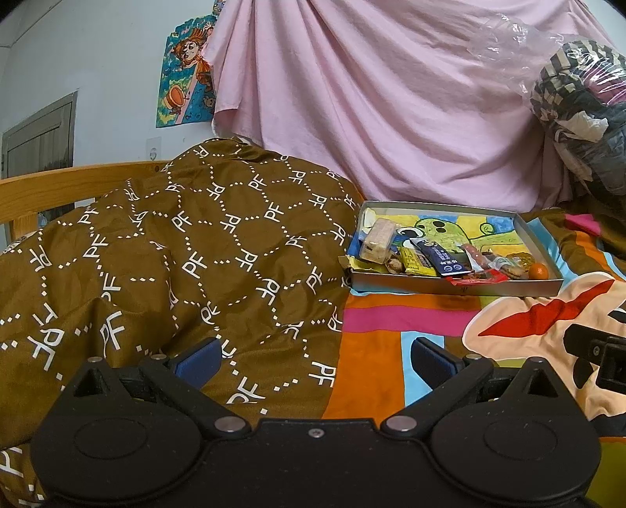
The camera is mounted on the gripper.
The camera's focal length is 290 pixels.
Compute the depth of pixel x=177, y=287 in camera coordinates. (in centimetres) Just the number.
28.1
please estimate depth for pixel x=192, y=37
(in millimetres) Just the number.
614
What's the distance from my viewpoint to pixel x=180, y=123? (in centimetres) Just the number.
71.3
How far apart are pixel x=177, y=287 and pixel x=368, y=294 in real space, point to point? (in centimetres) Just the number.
25.8
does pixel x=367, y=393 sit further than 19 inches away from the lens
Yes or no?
no
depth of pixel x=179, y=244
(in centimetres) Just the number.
34.2
